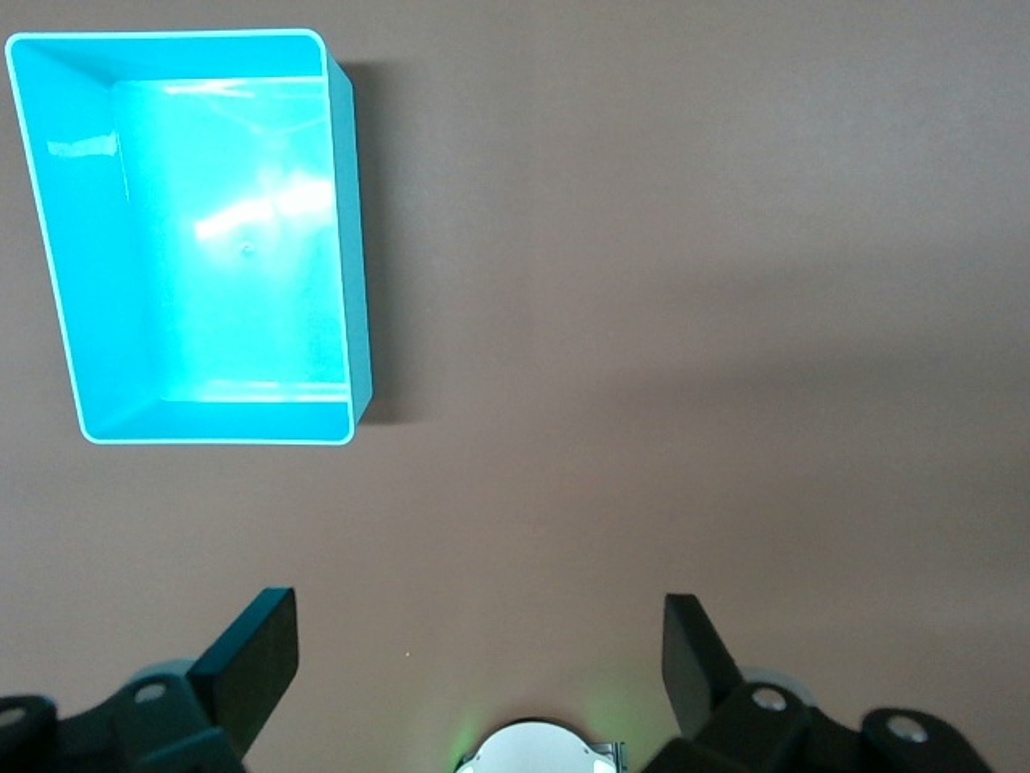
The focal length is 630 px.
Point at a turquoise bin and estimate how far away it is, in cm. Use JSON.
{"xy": [190, 153], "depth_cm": 57.8}
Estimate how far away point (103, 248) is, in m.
0.569
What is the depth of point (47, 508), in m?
0.672
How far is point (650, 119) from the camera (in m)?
0.557
